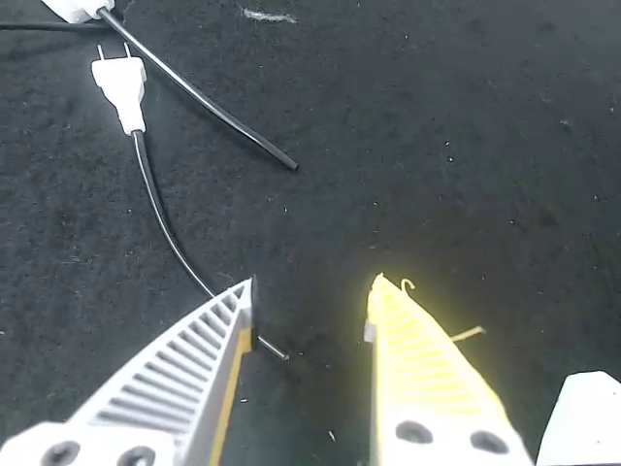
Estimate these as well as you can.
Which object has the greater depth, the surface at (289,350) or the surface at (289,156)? the surface at (289,156)
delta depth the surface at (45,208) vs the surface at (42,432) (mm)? 114 mm
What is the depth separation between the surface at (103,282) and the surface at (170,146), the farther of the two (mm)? 32 mm
